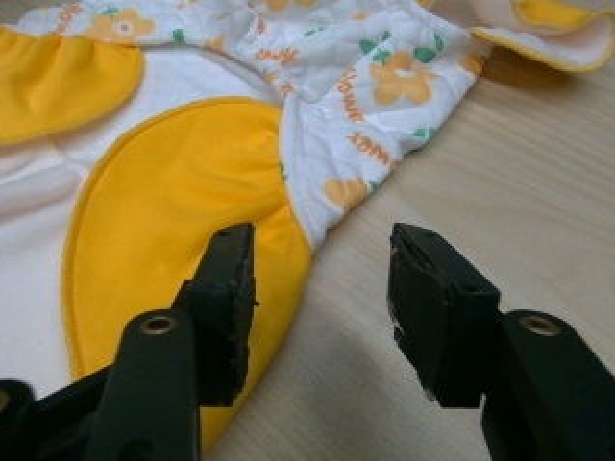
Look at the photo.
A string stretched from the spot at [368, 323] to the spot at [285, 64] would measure 11 cm.
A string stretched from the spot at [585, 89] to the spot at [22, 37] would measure 26 cm.
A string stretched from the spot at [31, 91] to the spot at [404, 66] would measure 16 cm.
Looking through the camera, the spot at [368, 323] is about 13 cm away.
